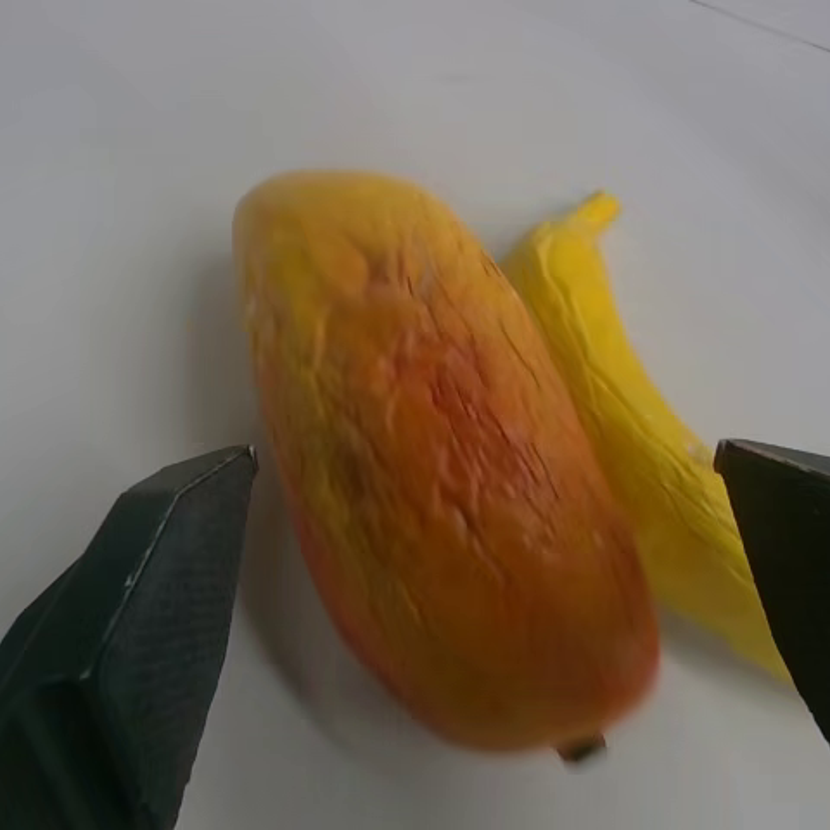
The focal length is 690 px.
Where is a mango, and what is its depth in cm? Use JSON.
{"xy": [464, 531], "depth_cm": 8.7}
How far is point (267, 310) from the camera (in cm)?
10.3
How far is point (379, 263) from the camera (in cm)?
10.4
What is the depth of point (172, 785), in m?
0.069
